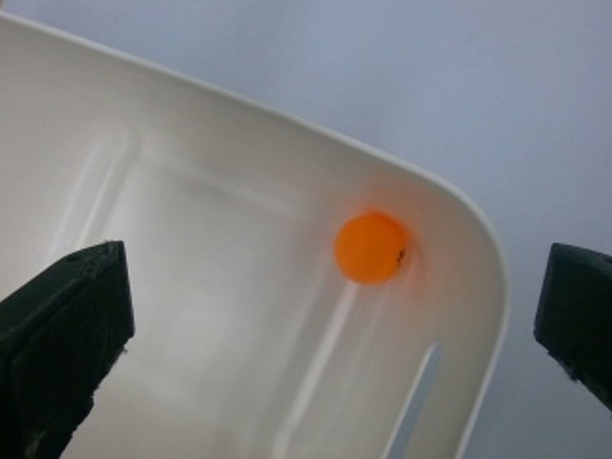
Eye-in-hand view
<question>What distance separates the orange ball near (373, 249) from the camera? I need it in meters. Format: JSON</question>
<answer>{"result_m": 0.259}</answer>
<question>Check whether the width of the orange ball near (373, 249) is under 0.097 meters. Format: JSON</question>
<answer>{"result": true}</answer>
